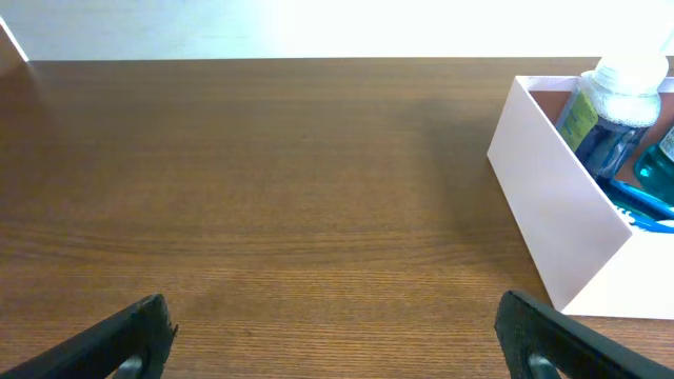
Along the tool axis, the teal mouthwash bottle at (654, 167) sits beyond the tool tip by 23.7 cm.
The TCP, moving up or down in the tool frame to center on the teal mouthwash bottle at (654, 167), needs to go 5.3 cm down.
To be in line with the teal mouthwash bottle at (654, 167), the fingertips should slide 30.8 cm to the right.
